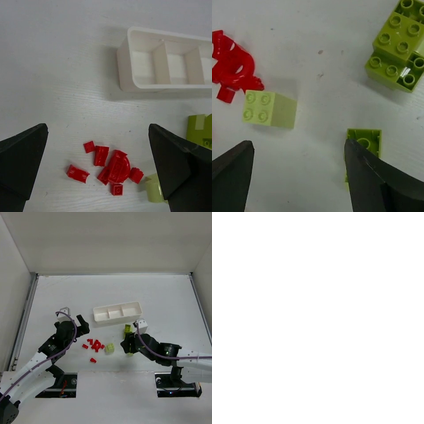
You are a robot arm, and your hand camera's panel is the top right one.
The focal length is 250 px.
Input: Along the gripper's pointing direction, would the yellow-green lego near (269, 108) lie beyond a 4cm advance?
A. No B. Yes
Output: B
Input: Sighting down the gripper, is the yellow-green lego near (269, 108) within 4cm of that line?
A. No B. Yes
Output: A
